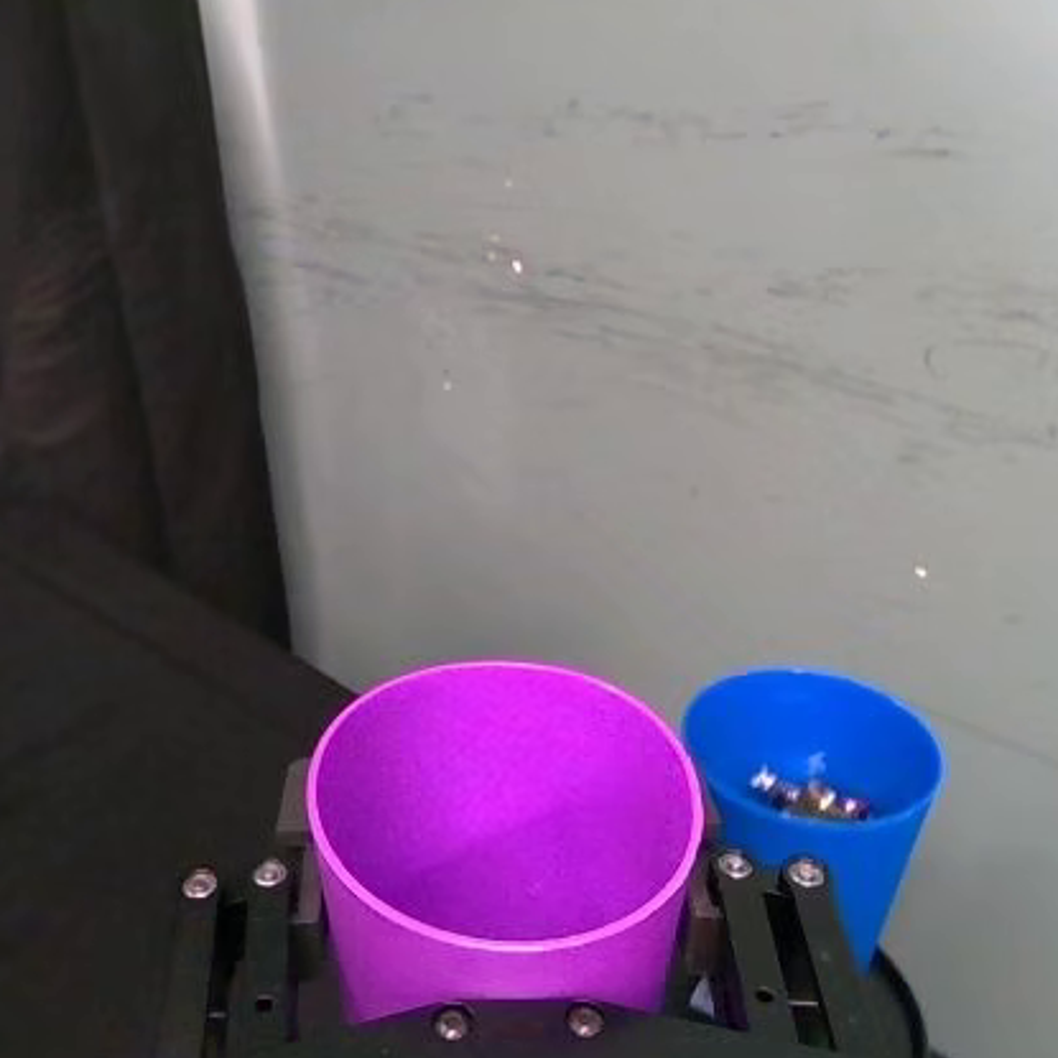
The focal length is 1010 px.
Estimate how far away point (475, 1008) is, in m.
0.116
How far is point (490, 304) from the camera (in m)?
0.784
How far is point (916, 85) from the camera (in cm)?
50.3
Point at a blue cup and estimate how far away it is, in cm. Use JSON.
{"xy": [796, 725], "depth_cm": 28.7}
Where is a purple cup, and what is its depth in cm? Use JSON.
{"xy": [508, 809], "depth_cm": 16.6}
